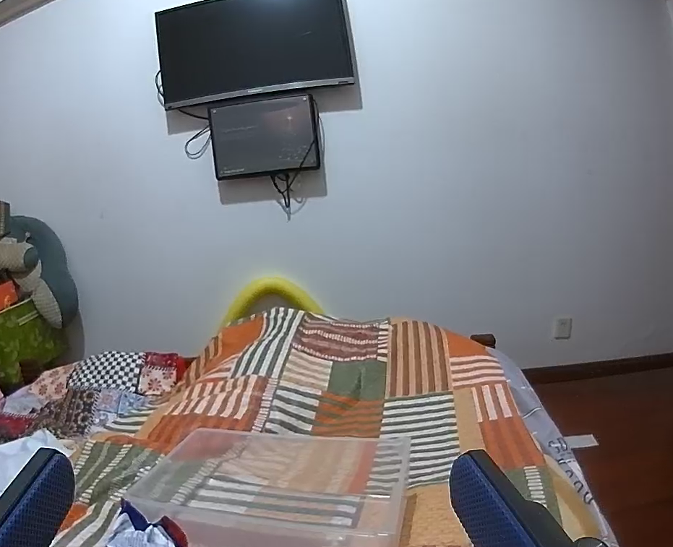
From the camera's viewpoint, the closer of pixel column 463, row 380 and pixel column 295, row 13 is pixel column 463, row 380.
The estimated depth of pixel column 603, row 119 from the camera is 1.6m.
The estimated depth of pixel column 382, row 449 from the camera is 0.4m.
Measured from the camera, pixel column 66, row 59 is 1.6m away.
